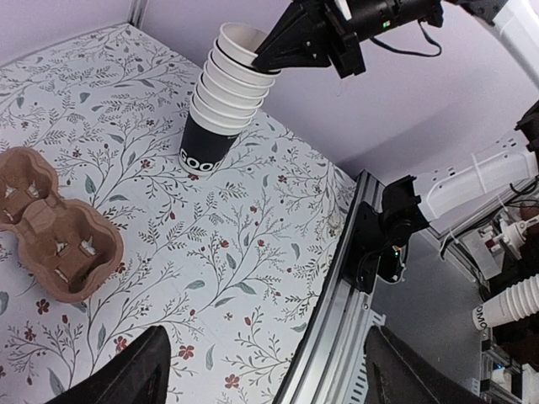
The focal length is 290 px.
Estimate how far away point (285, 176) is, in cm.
51.6
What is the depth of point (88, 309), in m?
0.254
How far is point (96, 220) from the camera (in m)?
0.274
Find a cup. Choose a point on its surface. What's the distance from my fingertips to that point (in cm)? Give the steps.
Where the fingertips would meet: pixel (268, 342), depth ~ 9.4 cm
Cup: pixel (223, 105), depth ~ 31.8 cm
Ahead = object depth - fingertip depth = 31.8 - 9.4 = 22.4 cm
Right of the fingertips ~ -5.1 cm
Down from the fingertips ~ -15.8 cm
Straight-line distance = sqrt(ahead**2 + right**2 + down**2) = sqrt(22.4**2 + (-5.1)**2 + (-15.8)**2) = 27.9 cm
